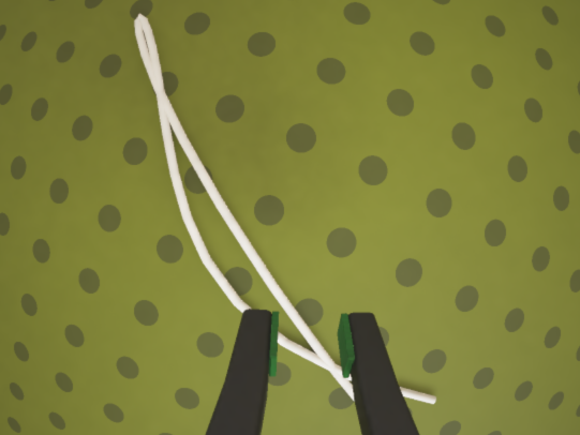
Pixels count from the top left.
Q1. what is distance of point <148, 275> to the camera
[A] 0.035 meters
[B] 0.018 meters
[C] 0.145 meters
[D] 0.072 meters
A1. C

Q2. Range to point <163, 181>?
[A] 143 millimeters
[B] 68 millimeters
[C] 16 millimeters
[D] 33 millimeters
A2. A

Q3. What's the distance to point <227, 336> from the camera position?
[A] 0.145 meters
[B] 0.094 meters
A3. A

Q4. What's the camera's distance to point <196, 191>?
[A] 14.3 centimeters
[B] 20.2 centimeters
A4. A

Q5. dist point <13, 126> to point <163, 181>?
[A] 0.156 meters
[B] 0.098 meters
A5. B

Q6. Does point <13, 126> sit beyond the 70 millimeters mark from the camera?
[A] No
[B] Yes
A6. B

